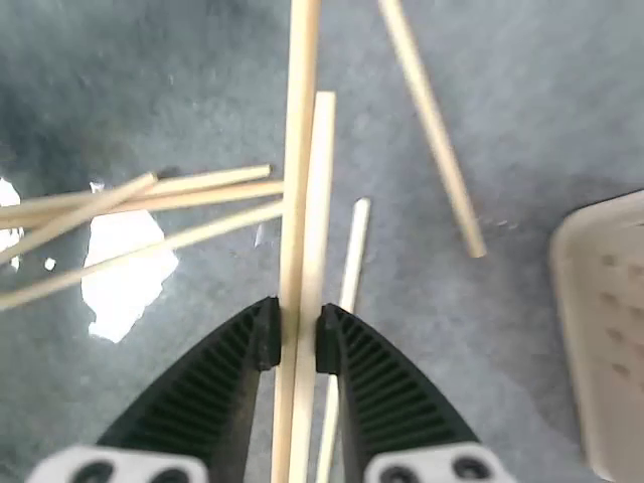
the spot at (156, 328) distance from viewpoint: 209 mm.
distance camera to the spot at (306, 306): 134 mm.
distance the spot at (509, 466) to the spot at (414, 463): 193 mm.
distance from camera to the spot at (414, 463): 75 mm.
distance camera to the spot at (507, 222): 210 mm.
